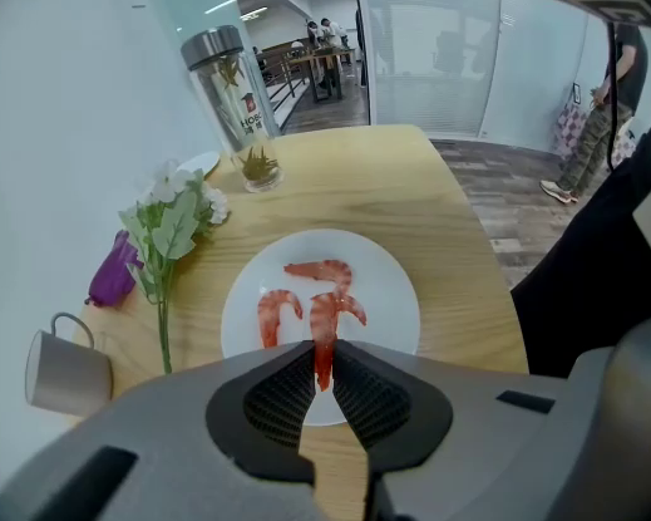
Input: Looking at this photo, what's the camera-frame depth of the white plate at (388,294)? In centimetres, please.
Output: It's about 13.7 cm away.
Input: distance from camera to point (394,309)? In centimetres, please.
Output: Point (394,309) sits about 13.0 cm away.
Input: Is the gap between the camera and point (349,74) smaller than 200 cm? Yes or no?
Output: No.
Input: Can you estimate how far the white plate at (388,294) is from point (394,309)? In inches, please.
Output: About 0.5 in.
